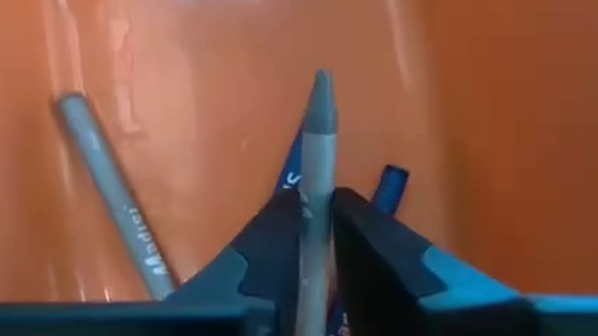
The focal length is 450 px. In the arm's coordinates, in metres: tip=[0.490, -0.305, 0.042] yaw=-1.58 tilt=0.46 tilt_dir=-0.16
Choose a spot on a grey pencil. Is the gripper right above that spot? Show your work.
Grey pencil: at (320, 135)
Where the gripper would land: (304, 198)
Gap right in the image: about -0.001 m
Gap up in the image: about 0.017 m
Image right, in the arm's axes = (cos(yaw), sin(yaw)) = (cos(-1.58), sin(-1.58)) = (-0.009, -1.000)
Image up, in the arm's axes = (-sin(yaw), cos(yaw)) = (1.000, -0.009)
Move = gap right * image right + gap up * image up = -0.001 * (-0.009, -1.000) + 0.017 * (1.000, -0.009) = (0.017, 0.001) m
Target = tip + move = (0.490, -0.305) + (0.017, 0.001) = (0.507, -0.304) m
Distance to move = sqrt(0.017^2 + 0.001^2) = 0.017 m
Lined up (within 0.02 m)? 0.017 < 0.02, so yes
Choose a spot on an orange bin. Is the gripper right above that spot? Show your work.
Orange bin: at (492, 59)
Where the gripper would land: (304, 198)
Gap right in the image: about 0.043 m
Gap up in the image: about 0.037 m
Image right, in the arm's axes = (cos(yaw), sin(yaw)) = (cos(-1.58), sin(-1.58)) = (-0.009, -1.000)
Image up, in the arm's axes = (-sin(yaw), cos(yaw)) = (1.000, -0.009)
Move = gap right * image right + gap up * image up = 0.043 * (-0.009, -1.000) + 0.037 * (1.000, -0.009) = (0.037, -0.043) m
Target = tip + move = (0.490, -0.305) + (0.037, -0.043) = (0.527, -0.348) m
Distance to move = sqrt(0.037^2 + (-0.043)^2) = 0.057 m
Lined up (within 0.02 m)? 0.057 >= 0.02, so no
